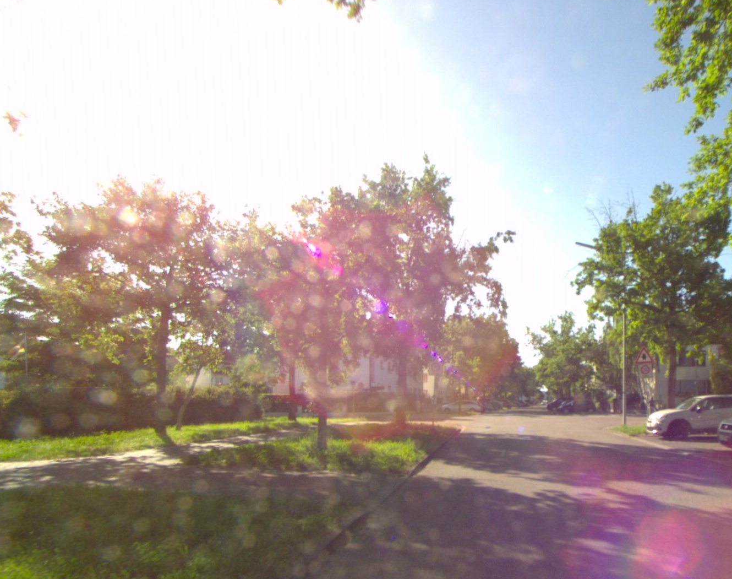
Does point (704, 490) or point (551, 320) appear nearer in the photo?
point (704, 490)

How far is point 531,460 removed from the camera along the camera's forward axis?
462 inches

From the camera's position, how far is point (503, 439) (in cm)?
1818

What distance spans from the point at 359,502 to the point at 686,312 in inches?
709

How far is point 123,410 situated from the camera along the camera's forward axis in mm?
27698

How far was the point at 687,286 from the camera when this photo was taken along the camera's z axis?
1741 centimetres

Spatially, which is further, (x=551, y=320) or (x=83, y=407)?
(x=551, y=320)

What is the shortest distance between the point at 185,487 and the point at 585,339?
43.1 m

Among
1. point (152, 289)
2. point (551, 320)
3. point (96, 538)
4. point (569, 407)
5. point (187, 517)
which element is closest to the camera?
point (96, 538)

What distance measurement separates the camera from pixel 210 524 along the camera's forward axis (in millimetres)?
6239

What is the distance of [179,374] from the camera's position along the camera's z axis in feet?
88.9

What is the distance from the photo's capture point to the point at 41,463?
43.8 ft

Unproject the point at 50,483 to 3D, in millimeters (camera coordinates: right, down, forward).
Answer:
(-5519, 3577, 10174)

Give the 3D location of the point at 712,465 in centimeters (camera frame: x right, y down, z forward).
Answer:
(819, 398, 989)

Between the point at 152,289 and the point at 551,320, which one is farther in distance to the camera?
the point at 551,320

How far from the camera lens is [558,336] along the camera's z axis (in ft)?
169

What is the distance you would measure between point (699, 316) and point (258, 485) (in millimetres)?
17926

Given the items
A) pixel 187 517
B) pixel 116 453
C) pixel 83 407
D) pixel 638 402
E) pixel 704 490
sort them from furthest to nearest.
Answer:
pixel 638 402
pixel 83 407
pixel 116 453
pixel 704 490
pixel 187 517

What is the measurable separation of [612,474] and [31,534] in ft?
30.3

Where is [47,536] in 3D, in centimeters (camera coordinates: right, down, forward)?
(-341, 275, 609)

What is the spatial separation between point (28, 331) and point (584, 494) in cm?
4193

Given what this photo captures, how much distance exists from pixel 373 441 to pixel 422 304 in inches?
275

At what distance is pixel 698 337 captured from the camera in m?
17.2
